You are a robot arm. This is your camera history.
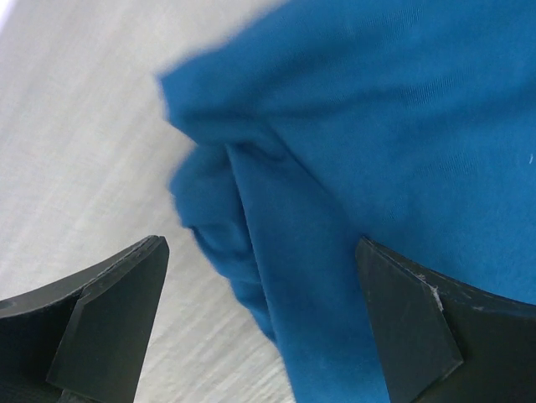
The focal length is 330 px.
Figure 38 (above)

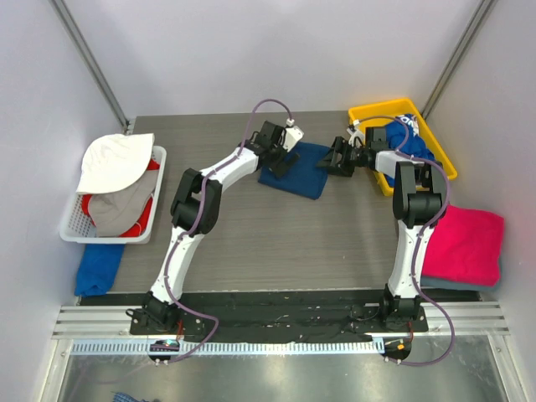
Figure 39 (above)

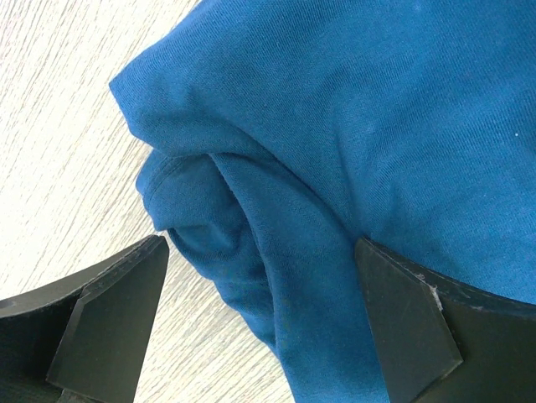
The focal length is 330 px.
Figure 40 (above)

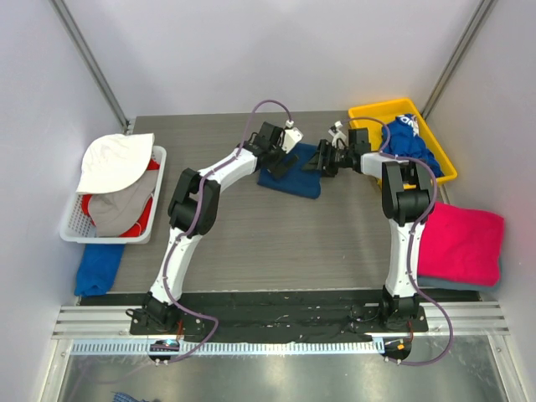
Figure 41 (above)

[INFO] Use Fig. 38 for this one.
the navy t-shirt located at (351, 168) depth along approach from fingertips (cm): 1.7
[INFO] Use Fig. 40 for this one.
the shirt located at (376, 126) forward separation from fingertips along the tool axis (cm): 1.6
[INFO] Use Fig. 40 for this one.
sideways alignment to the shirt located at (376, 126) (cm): right: 4.3
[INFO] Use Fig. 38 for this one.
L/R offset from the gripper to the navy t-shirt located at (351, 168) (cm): right: 3.8
